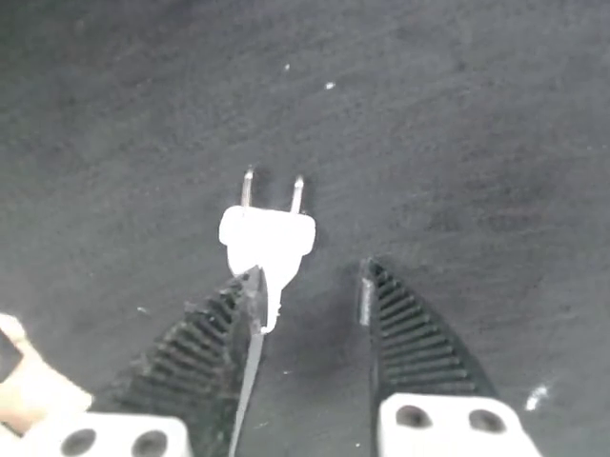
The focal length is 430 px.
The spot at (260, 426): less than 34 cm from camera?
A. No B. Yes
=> B. Yes
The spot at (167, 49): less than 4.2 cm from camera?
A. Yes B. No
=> B. No
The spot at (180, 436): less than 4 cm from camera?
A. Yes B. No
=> B. No
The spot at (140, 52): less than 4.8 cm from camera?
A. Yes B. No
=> B. No
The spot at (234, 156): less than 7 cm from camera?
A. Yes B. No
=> B. No
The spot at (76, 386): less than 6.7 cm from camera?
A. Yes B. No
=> B. No
